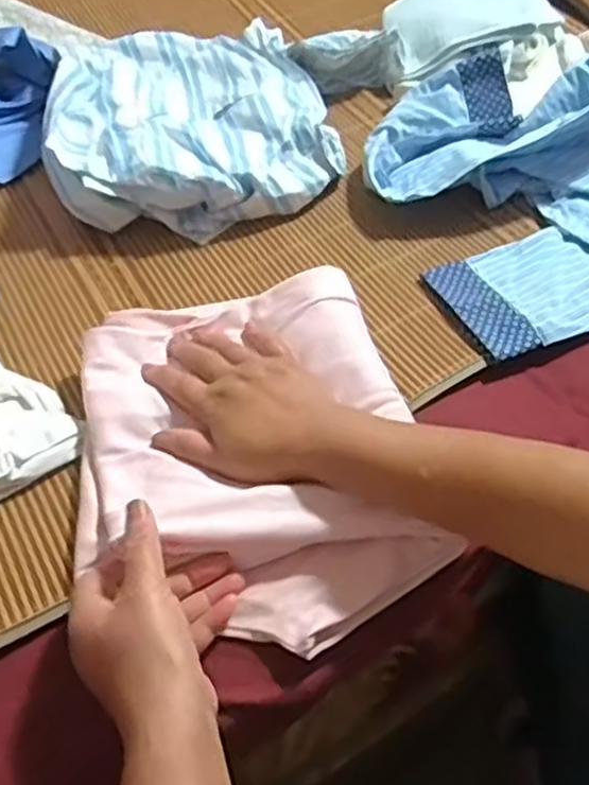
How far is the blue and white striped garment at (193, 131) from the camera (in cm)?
79.9
